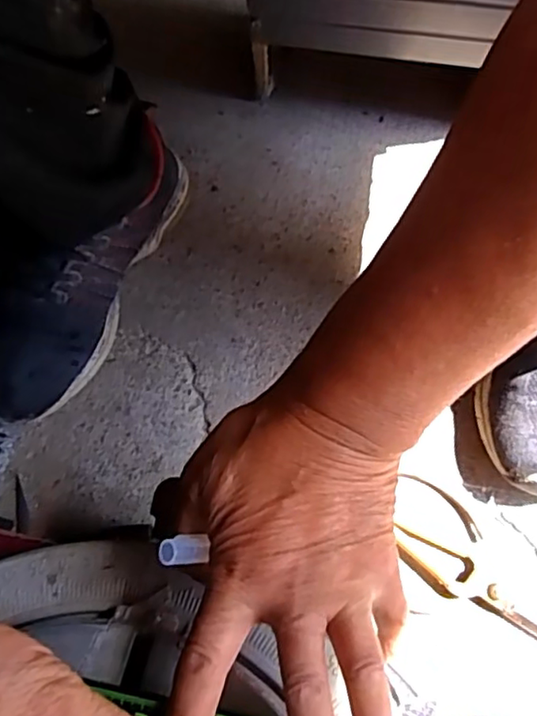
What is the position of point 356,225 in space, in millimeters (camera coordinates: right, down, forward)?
(82, -121, 581)

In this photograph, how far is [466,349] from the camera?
0.769 ft

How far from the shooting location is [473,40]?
0.559m

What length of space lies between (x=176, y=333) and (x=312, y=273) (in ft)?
0.438

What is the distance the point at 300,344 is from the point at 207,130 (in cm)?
27.6

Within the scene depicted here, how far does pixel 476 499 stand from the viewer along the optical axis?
44.0 centimetres

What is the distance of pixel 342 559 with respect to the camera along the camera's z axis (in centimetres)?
26.5

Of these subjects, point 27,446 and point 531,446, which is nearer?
point 531,446

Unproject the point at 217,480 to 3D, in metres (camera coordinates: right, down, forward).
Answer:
(-0.023, 0.057, 0.277)

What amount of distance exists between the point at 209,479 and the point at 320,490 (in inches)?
2.07

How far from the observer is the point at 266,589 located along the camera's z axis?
259 millimetres

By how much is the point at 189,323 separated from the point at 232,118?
251 mm

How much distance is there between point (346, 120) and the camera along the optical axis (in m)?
0.651

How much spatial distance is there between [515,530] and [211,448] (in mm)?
257

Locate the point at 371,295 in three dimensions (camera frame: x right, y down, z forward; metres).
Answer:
(0.042, -0.025, 0.251)

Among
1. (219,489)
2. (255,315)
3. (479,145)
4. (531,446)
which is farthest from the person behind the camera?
(255,315)

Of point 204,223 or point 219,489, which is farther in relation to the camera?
point 204,223

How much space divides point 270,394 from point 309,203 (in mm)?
352

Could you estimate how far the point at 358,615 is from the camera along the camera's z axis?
10.18 inches

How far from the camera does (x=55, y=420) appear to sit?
1.622ft

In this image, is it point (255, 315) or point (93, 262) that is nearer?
point (93, 262)

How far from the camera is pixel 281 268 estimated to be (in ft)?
1.845

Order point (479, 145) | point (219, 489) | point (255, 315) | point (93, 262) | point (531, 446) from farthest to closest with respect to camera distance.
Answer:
point (255, 315), point (93, 262), point (531, 446), point (219, 489), point (479, 145)
